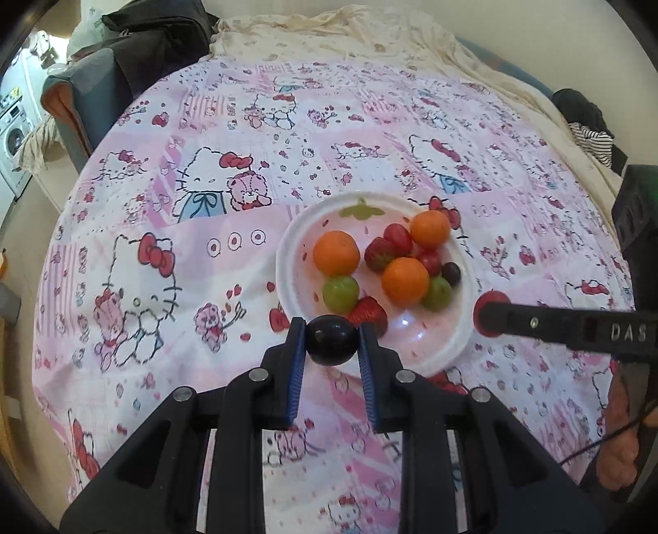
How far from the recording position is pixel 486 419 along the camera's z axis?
53 mm

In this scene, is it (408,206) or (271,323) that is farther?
(408,206)

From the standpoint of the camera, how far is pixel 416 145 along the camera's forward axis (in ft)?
1.178

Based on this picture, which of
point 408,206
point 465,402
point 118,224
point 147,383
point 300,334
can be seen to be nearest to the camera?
point 465,402

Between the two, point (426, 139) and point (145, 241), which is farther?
point (426, 139)

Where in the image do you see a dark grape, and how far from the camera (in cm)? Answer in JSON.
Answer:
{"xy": [332, 339], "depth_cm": 10.8}

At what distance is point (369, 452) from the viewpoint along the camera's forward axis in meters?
0.156

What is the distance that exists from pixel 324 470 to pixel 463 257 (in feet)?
0.798

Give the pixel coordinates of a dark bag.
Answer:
[165,37]

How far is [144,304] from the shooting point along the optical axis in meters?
0.180

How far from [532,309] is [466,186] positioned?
10.57 inches

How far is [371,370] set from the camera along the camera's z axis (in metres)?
0.084

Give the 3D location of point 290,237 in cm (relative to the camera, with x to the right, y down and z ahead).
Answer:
(-3.7, -2.4, 22.7)

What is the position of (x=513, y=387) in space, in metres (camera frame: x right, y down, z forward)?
(0.186, 0.126, 0.186)

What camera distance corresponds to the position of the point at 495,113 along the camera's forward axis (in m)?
0.555

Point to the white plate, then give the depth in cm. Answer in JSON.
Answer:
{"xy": [288, 247], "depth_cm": 22.3}

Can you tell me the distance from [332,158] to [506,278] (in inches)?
10.62

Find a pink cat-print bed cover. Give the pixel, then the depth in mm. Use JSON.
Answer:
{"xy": [165, 229], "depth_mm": 209}

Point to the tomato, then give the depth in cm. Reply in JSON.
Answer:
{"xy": [491, 298], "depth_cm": 14.0}

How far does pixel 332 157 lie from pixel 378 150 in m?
0.074

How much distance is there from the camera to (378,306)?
0.680 feet

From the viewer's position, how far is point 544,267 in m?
0.269
